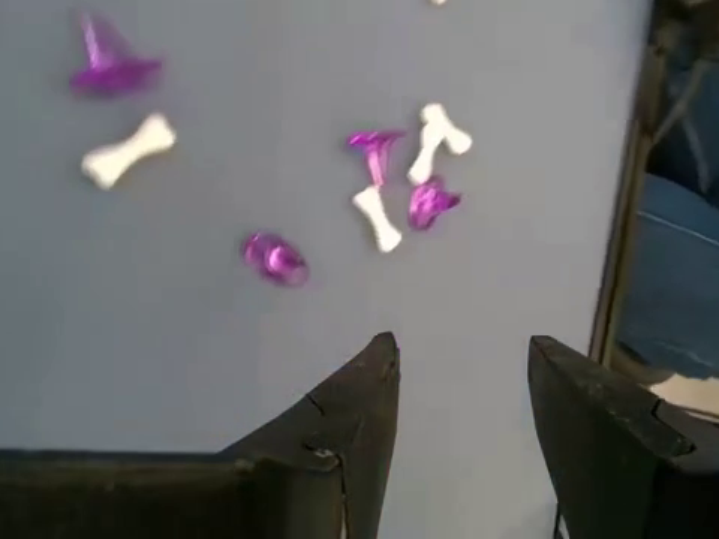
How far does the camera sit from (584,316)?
0.26 metres

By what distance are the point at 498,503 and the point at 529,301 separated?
10.4cm

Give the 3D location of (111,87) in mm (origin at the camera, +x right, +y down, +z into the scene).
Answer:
(-69, -51, 142)

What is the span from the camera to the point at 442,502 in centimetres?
21.9

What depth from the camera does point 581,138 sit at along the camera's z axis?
9.98 inches

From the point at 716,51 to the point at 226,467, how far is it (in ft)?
1.13

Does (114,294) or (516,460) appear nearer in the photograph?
(114,294)

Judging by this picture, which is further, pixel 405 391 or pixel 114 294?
pixel 405 391

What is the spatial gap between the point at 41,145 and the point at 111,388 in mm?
69

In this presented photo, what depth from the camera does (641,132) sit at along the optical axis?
28.2 centimetres

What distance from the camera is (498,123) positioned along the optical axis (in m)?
0.22

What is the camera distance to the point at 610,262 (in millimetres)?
268

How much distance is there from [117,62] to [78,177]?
0.110 feet

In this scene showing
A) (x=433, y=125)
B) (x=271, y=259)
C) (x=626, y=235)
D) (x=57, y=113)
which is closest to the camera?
(x=57, y=113)

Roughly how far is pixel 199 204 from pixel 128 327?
0.04 meters

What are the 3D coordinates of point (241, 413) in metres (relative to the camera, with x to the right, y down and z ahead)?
(-0.039, 0.048, 0.166)

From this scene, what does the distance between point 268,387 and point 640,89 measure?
0.912 ft

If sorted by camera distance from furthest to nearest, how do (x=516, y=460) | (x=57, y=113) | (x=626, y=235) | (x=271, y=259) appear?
(x=626, y=235), (x=516, y=460), (x=271, y=259), (x=57, y=113)

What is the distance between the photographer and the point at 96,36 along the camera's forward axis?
13.9 centimetres

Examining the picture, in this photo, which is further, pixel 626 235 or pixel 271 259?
pixel 626 235

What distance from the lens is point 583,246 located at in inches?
10.14

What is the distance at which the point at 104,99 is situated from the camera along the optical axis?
5.58 inches

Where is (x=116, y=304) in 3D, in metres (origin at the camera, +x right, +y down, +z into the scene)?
(-0.069, 0.010, 0.145)
